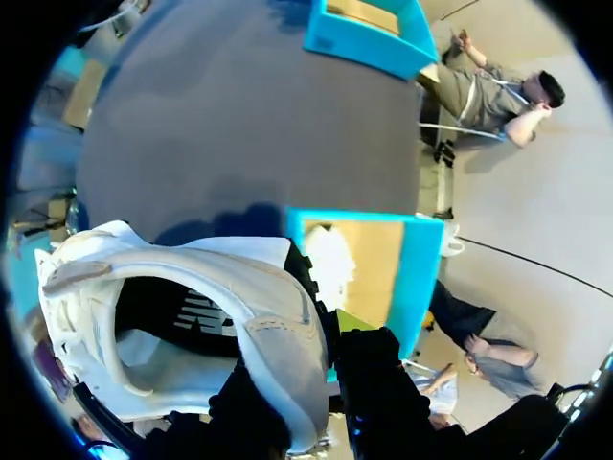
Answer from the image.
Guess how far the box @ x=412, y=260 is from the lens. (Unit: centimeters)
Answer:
45.4 cm
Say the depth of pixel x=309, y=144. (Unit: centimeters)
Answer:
39.5 cm
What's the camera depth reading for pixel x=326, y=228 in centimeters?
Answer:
41.2 cm
